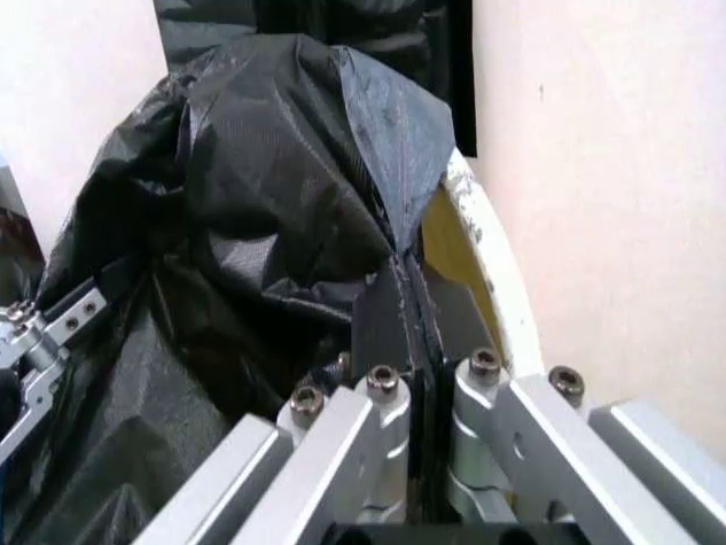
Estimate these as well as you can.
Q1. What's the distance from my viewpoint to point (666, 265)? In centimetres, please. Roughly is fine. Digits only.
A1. 39

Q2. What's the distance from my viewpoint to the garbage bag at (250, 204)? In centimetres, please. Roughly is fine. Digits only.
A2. 15

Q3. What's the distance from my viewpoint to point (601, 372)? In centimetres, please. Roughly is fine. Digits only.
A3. 44

